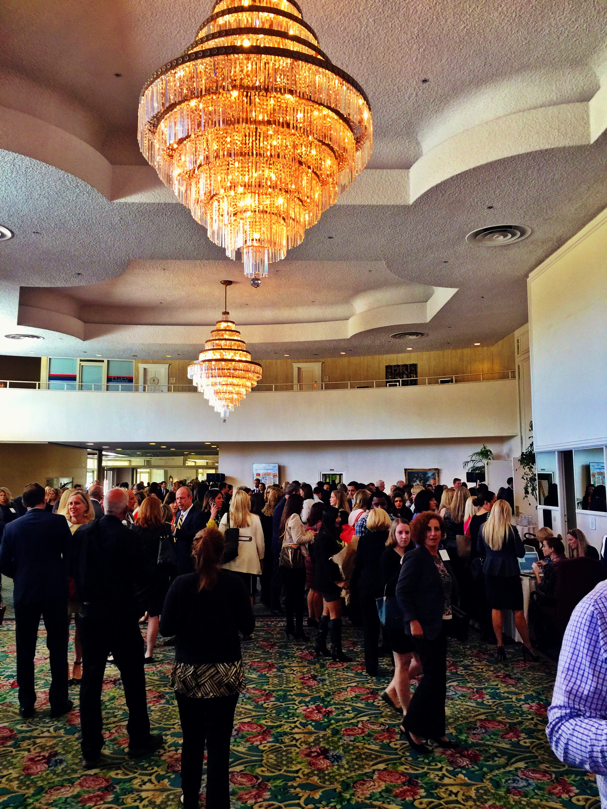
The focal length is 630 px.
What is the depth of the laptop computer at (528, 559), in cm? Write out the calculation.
Edges: (533, 546), (521, 574)
Actual span ≈ 37.7 cm
Span in pixels = sqrt((533 - 521)^2 + (574 - 546)^2) = 30 px
Depth = focal length * actual span / span in pixels = 630 * 37.7 / 30 = 791.7 cm
